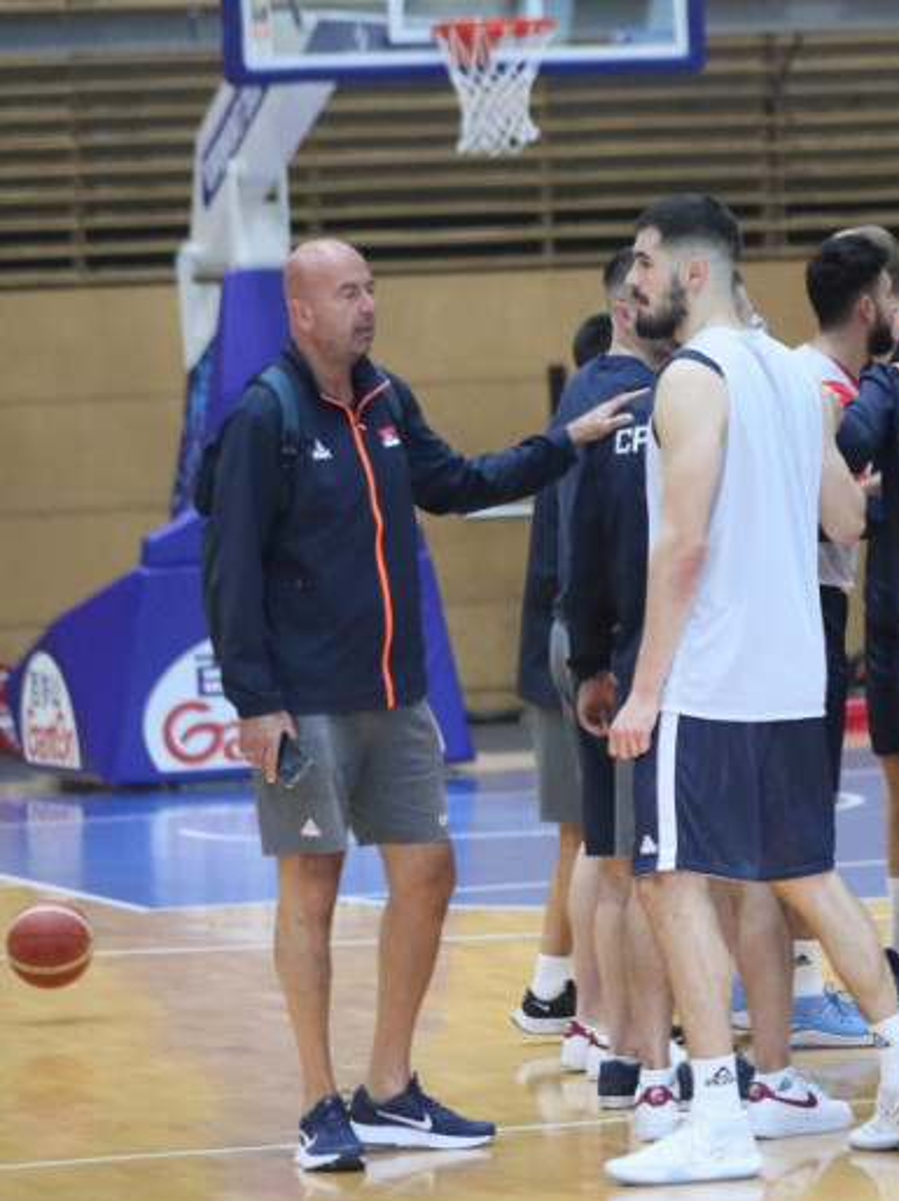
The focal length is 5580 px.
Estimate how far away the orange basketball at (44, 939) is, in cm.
1566.4
